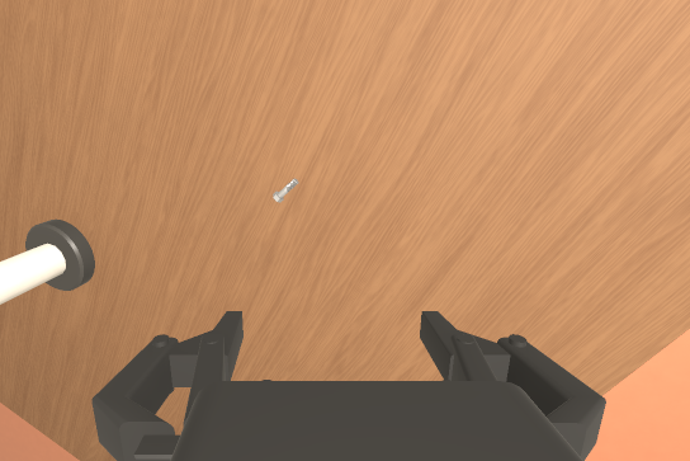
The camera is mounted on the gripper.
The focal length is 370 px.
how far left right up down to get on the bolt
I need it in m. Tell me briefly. You'd go 0.03 m left and 0.01 m up.
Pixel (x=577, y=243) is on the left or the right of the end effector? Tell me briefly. Easy: right.
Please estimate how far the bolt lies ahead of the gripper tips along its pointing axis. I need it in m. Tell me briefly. Looks like 0.22 m.
